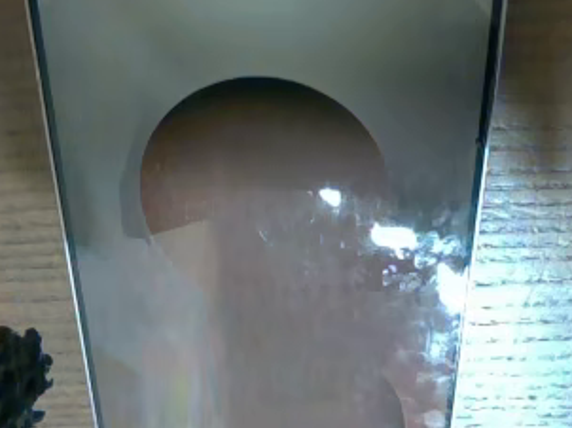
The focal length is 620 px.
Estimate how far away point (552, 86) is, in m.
0.111
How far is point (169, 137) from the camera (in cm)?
10.9
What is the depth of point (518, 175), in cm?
11.7
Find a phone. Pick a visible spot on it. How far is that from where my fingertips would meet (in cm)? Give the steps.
Where the fingertips would meet: at (323, 366), depth ≈ 9.5 cm
Phone: at (268, 27), depth ≈ 10.2 cm
Forward = object depth - fingertip depth = 10.2 - 9.5 = 0.7 cm
Right of the fingertips ≈ -0.9 cm
Down from the fingertips ≈ -5.4 cm
Total distance = √(forward² + right² + down²) = √(0.7² + (-0.9)² + (-5.4)²) = 5.5 cm
